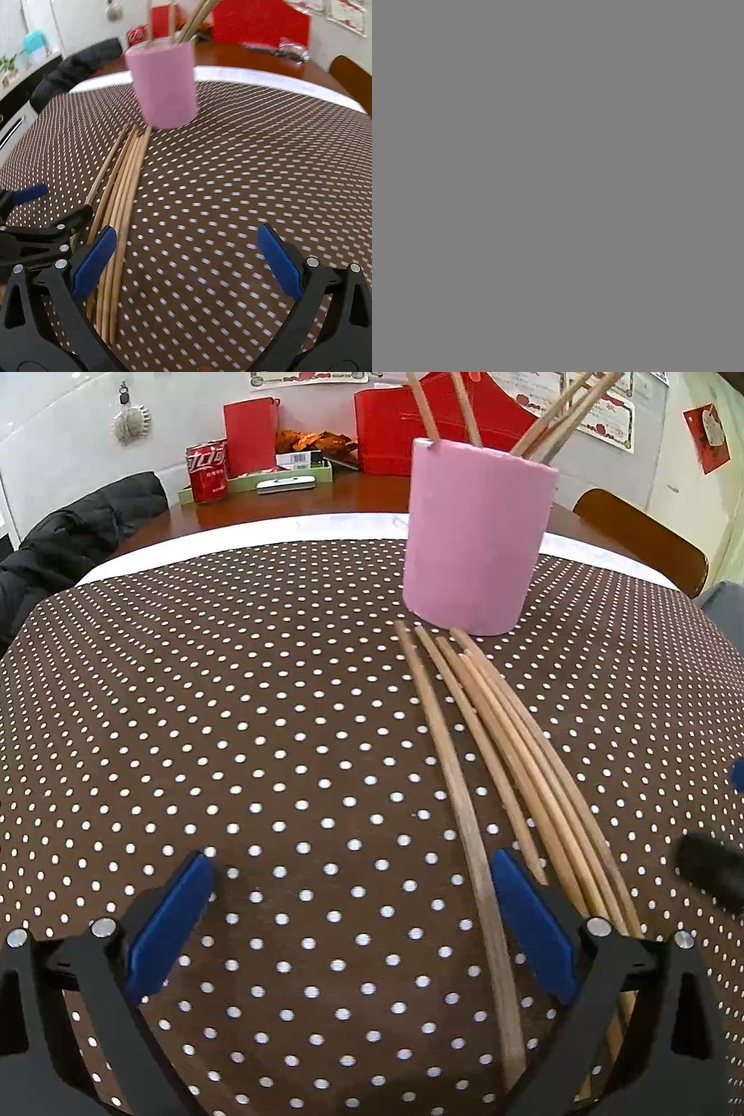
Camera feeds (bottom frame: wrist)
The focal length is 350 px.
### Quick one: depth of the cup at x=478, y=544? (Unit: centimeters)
15.3 centimeters

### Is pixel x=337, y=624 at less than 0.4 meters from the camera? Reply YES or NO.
YES

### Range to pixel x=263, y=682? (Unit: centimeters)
16.4 centimeters

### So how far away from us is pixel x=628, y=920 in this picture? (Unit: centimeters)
9.6 centimeters

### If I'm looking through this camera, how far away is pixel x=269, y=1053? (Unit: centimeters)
7.3 centimeters

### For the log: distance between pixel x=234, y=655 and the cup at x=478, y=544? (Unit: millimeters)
141 millimeters

